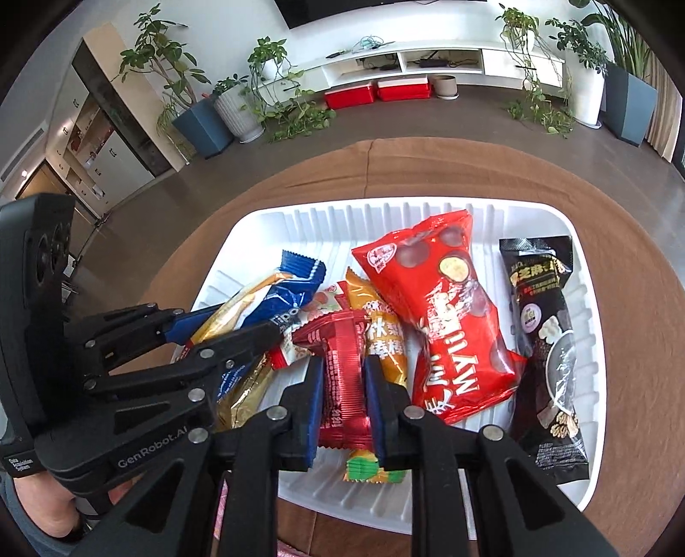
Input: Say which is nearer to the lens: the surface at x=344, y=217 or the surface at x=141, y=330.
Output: the surface at x=141, y=330
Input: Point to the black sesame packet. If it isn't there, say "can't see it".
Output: x=548, y=339
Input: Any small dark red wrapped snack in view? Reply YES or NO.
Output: YES
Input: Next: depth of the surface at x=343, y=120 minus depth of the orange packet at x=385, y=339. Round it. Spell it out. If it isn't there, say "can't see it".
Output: one hundred thirty-two centimetres
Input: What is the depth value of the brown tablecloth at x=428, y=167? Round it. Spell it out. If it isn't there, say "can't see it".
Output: twenty-four centimetres
